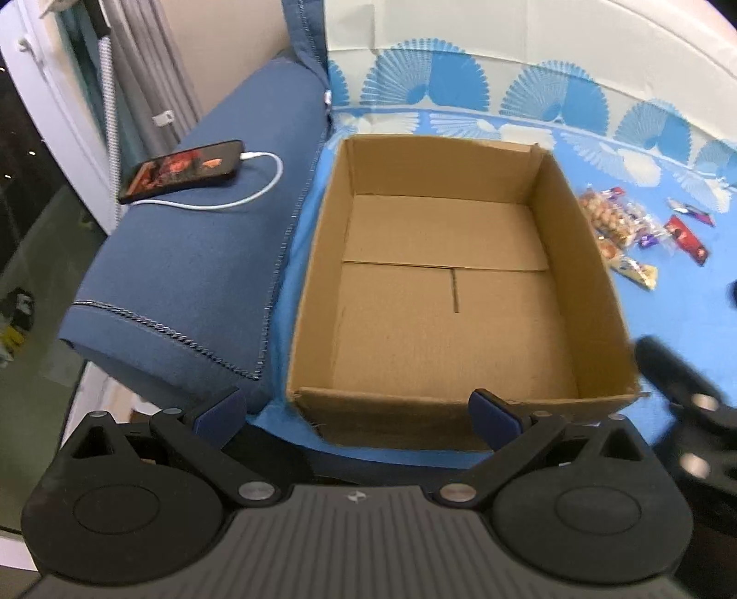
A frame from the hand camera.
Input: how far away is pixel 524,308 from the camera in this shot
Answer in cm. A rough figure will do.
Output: 37 cm
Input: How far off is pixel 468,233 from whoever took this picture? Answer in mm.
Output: 438 mm
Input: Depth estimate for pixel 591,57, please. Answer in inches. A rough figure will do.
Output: 18 in
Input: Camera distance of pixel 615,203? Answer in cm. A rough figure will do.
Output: 47 cm
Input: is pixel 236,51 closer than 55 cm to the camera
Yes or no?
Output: No
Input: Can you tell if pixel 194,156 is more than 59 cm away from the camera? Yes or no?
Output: No
